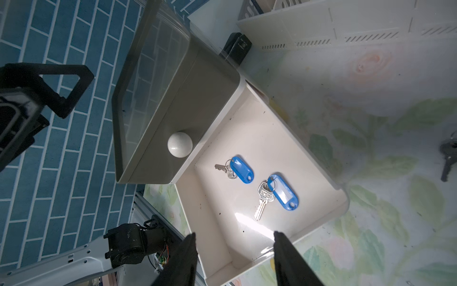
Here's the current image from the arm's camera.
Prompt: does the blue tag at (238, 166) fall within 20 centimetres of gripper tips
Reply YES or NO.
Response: YES

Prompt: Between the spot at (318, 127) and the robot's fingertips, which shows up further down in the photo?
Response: the robot's fingertips

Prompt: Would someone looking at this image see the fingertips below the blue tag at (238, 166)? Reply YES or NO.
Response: YES

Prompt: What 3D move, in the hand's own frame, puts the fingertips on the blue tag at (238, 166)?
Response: right 1.1 centimetres; down 5.0 centimetres; forward 15.3 centimetres

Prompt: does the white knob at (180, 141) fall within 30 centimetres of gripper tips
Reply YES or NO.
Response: YES

